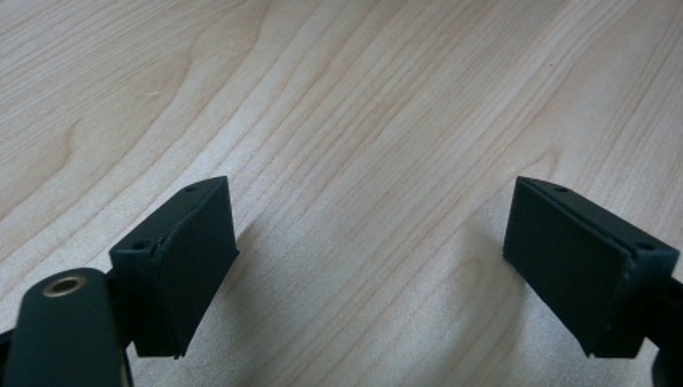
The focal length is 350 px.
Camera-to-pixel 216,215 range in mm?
80
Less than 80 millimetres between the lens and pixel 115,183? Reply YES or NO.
NO
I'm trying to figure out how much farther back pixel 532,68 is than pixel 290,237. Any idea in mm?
29
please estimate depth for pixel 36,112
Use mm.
124
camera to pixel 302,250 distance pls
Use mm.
102
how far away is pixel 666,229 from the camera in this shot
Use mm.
104
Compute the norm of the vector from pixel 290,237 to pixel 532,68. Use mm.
111
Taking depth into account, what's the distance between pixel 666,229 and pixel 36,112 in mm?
212
